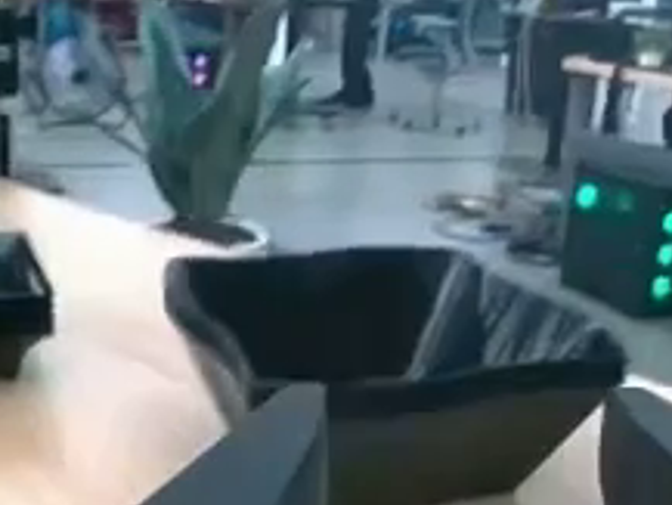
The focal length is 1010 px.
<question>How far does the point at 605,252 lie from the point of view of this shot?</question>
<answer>350.0cm</answer>
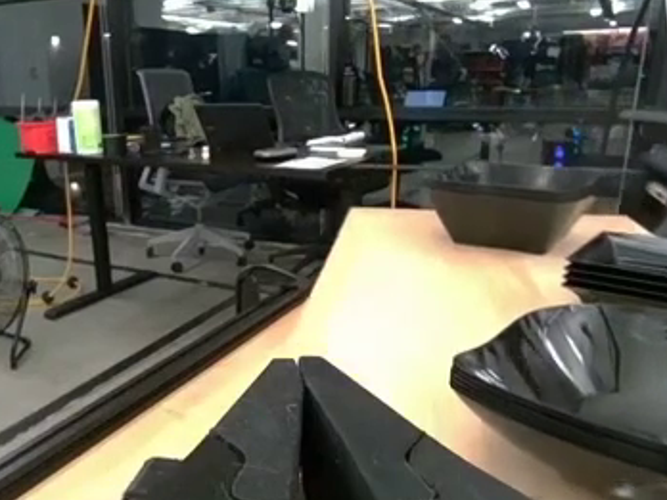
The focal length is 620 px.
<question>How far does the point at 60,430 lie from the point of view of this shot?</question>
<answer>39.4cm</answer>
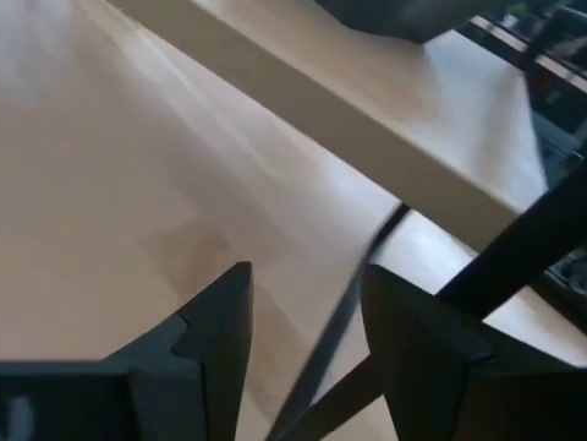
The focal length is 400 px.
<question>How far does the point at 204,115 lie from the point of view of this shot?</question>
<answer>33.4cm</answer>
